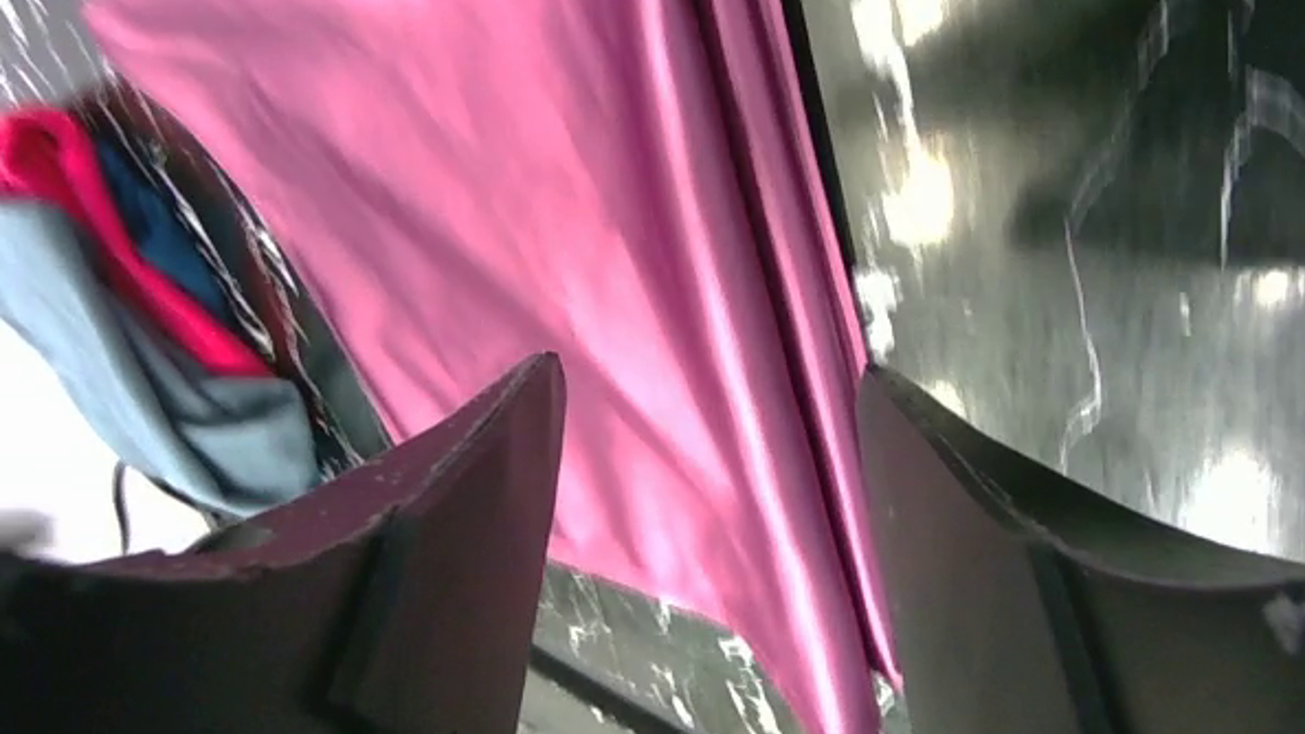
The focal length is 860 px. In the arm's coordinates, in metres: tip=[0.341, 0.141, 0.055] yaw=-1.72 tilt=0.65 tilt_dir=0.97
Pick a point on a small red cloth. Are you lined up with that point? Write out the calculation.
Small red cloth: at (51, 168)
Where the gripper would land, going straight down: (823, 260)
Offset right in the image ≈ -0.372 m
Offset up in the image ≈ -0.077 m (measured in the arm's xy plane; from this camera angle, the point appears above the landing spot)
Image right, in the arm's axes = (cos(yaw), sin(yaw)) = (cos(-1.72), sin(-1.72)) = (-0.149, -0.989)
Image up, in the arm's axes = (-sin(yaw), cos(yaw)) = (0.989, -0.149)
Move = offset right × image right + offset up × image up = -0.372 × (-0.149, -0.989) + (-0.077) × (0.989, -0.149) = (-0.021, 0.379) m
Target = tip + move = (0.341, 0.141) + (-0.021, 0.379) = (0.320, 0.520) m
Length of the move = √((-0.021)² + 0.379²) = 0.380 m
Lined up (within 0.02 m)? 0.380 ≥ 0.02, so no
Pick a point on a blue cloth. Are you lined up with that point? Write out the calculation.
Blue cloth: at (159, 234)
Where the gripper would land, going straight down: (823, 260)
Offset right in the image ≈ -0.331 m
Offset up in the image ≈ -0.106 m (measured in the arm's xy plane; from this camera angle, the point appears above the landing spot)
Image right, in the arm's axes = (cos(yaw), sin(yaw)) = (cos(-1.72), sin(-1.72)) = (-0.149, -0.989)
Image up, in the arm's axes = (-sin(yaw), cos(yaw)) = (0.989, -0.149)
Move = offset right × image right + offset up × image up = -0.331 × (-0.149, -0.989) + (-0.106) × (0.989, -0.149) = (-0.056, 0.343) m
Target = tip + move = (0.341, 0.141) + (-0.056, 0.343) = (0.285, 0.484) m
Length of the move = √((-0.056)² + 0.343²) = 0.348 m
Lined up (within 0.02 m)? 0.348 ≥ 0.02, so no
